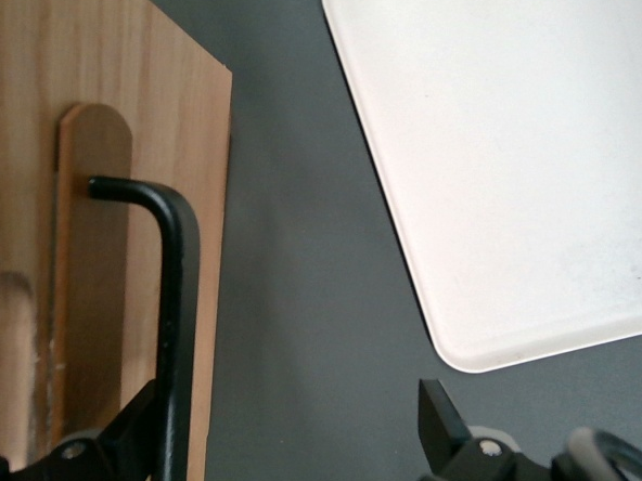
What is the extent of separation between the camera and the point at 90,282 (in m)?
0.142

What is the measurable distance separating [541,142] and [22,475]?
1.278 ft

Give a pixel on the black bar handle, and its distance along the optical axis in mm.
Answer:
(171, 309), 125 mm

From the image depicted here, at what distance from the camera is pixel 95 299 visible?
0.147 meters

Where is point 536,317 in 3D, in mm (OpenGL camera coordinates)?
(190, -69, -368)

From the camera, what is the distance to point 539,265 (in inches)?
14.32

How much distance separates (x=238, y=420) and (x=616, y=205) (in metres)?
0.406

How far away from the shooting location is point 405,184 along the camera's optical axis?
37.6 cm

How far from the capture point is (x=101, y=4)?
143mm

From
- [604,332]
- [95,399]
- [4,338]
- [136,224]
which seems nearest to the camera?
[4,338]

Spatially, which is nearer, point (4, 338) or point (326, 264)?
point (4, 338)

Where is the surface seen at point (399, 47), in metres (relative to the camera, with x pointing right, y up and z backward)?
(0.069, 0.170, -0.366)

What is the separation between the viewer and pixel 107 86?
0.150 meters

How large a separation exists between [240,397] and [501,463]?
14.81 inches

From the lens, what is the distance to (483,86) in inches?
14.08

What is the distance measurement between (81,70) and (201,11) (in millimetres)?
308

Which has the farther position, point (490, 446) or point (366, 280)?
point (366, 280)

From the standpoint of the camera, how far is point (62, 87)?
0.128 meters
